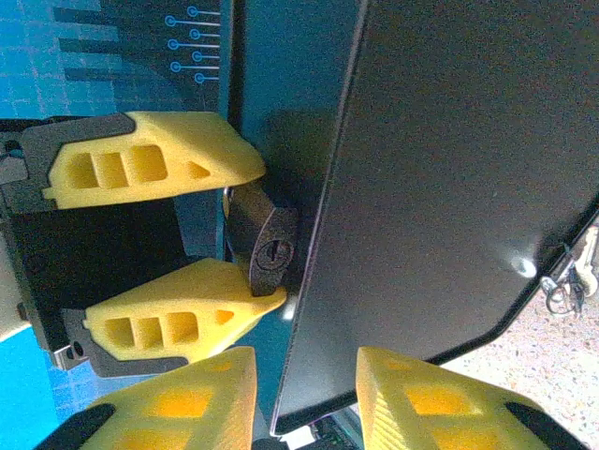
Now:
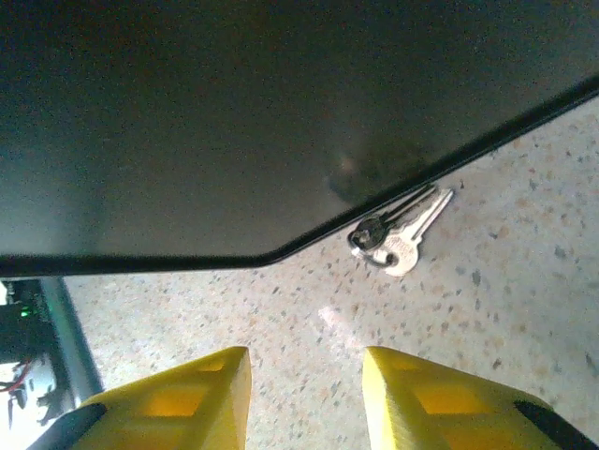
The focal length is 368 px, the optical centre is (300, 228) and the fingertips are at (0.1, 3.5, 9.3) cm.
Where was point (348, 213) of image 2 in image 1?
[536, 277]
